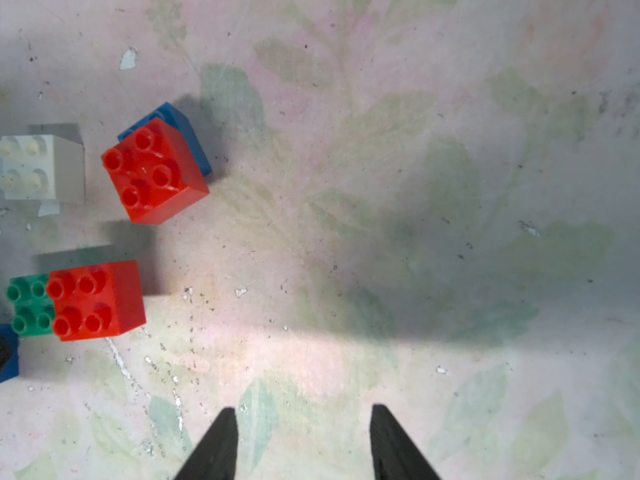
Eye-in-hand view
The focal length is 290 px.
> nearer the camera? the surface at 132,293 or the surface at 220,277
surface at 132,293
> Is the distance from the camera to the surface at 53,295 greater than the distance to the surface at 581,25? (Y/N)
N
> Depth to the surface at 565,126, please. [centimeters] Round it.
15
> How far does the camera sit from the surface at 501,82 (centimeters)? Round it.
15
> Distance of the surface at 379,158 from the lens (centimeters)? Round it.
15
